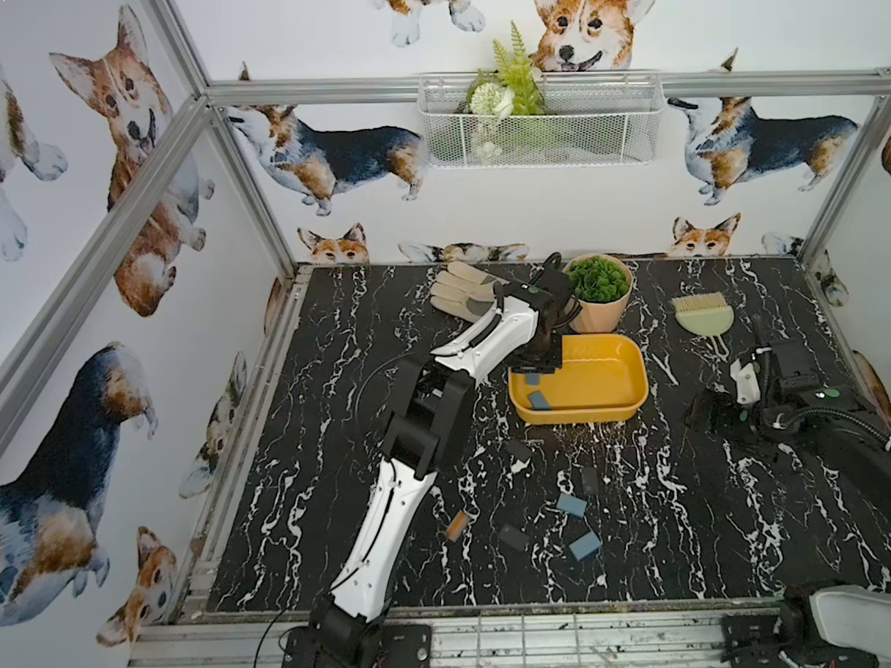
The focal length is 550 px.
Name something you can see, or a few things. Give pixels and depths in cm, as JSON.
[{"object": "blue eraser", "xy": [570, 504], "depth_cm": 89.1}, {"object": "black eraser", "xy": [515, 446], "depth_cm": 96.0}, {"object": "artificial fern and flower", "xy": [506, 96], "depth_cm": 83.3}, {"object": "black eraser", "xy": [509, 535], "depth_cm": 85.6}, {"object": "orange white eraser", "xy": [458, 524], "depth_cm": 86.5}, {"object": "blue eraser", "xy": [588, 543], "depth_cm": 84.9}]
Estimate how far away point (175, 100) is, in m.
0.89
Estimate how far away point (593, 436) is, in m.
0.97
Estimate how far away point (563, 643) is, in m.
0.77
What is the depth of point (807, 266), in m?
1.27
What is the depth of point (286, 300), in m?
1.24
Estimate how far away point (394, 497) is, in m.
0.64
